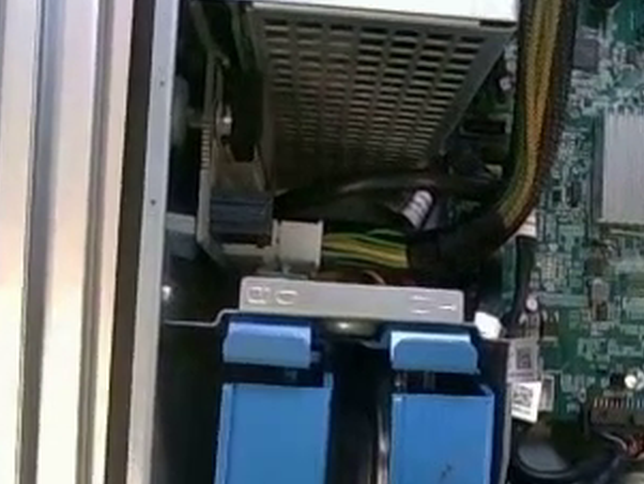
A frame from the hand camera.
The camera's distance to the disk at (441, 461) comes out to 16.0 centimetres.
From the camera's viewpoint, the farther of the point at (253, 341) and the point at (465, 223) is the point at (465, 223).
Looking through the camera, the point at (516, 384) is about 24.1 centimetres away.
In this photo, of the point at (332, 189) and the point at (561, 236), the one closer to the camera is the point at (332, 189).
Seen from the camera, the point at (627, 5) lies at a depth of 31.6 centimetres.
